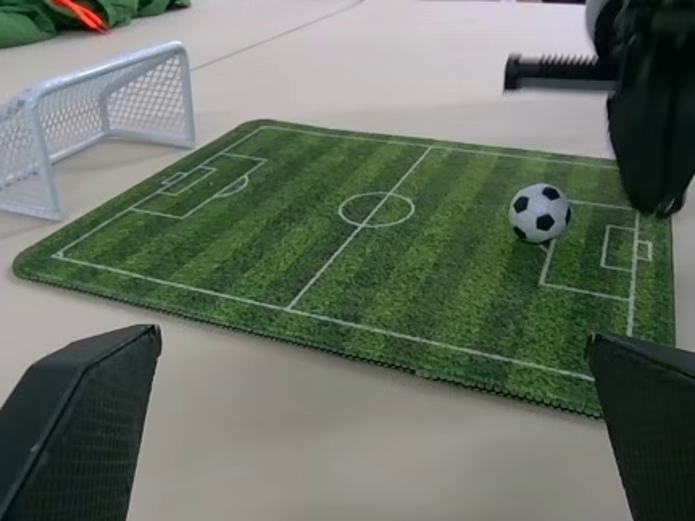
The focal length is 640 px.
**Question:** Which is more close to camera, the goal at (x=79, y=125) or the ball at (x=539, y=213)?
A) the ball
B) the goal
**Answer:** A)

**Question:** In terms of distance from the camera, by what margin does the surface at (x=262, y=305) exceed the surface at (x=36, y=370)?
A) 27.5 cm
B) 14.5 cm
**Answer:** B)

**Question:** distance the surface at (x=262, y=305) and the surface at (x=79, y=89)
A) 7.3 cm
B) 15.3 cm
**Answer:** B)

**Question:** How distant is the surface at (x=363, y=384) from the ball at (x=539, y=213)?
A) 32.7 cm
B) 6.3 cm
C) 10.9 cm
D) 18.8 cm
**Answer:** C)

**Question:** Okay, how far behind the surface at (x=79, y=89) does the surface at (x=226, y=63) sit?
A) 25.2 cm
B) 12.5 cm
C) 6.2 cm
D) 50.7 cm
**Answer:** A)

